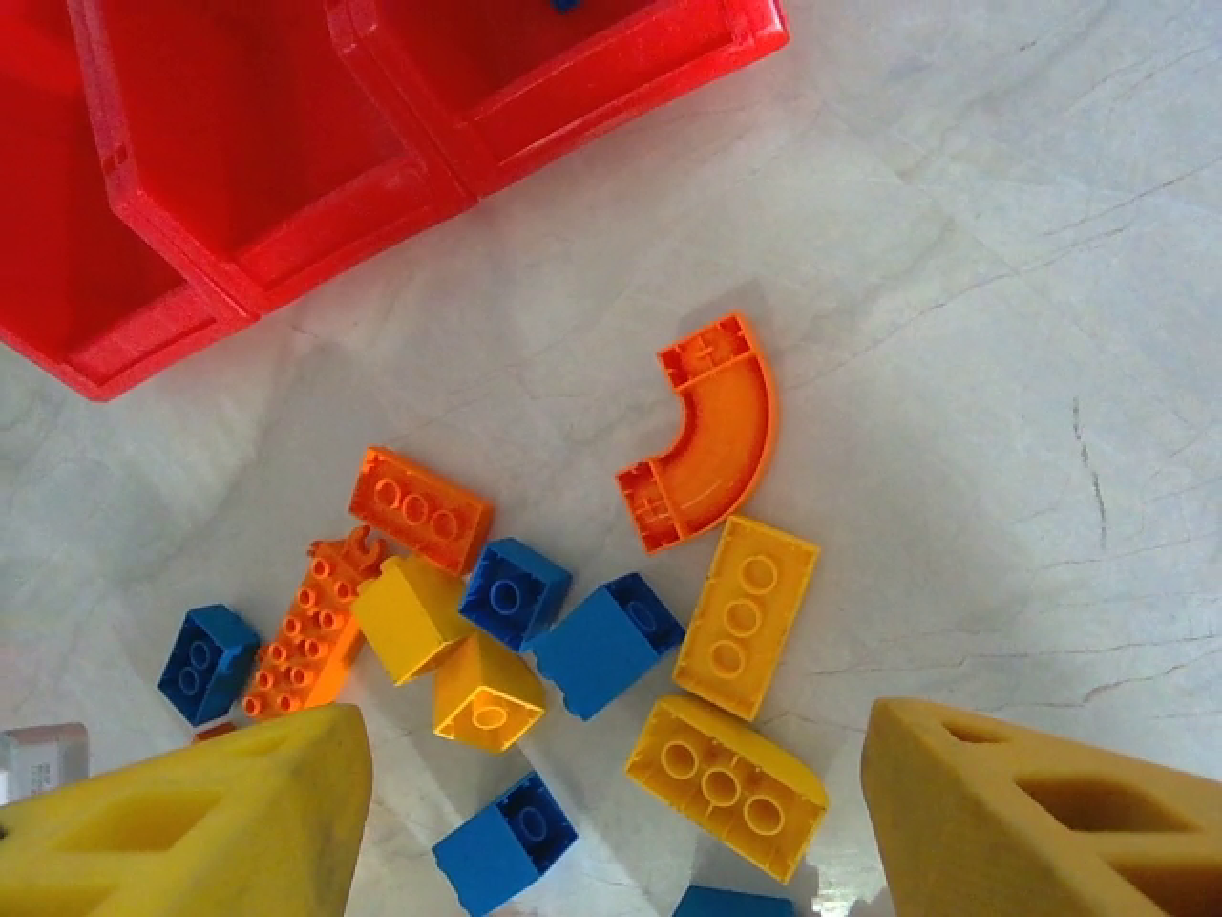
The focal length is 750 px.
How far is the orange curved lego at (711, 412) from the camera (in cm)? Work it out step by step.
Actual size ≈ 8.3 cm
Edge pixels: (665, 546), (744, 317)
Size in the image = √((744 - 665)² + (546 - 317)²) = 242 px
Distance = focal length · actual size / size in the image = 750 · 8.3 / 242 = 25.7 cm
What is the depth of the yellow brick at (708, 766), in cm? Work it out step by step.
Actual size ≈ 6.3 cm
Edge pixels: (646, 725), (812, 835)
Size in the image = √((812 - 646)² + (835 - 725)²) = 199 px
Distance = focal length · actual size / size in the image = 750 · 6.3 / 199 = 23.7 cm
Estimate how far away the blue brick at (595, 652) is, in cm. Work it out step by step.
Actual size ≈ 4.7 cm
Edge pixels: (557, 685), (658, 600)
Size in the image = √((658 - 557)² + (685 - 600)²) = 132 px
Distance = focal length · actual size / size in the image = 750 · 4.7 / 132 = 26.7 cm
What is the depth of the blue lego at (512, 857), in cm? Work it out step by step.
Actual size ≈ 3.1 cm
Edge pixels: (479, 813), (531, 882)
Size in the image = √((531 - 479)² + (882 - 813)²) = 86 px
Distance = focal length · actual size / size in the image = 750 · 3.1 / 86 = 27.0 cm
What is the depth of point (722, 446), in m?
0.26
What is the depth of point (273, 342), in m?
0.36
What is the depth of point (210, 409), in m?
0.38
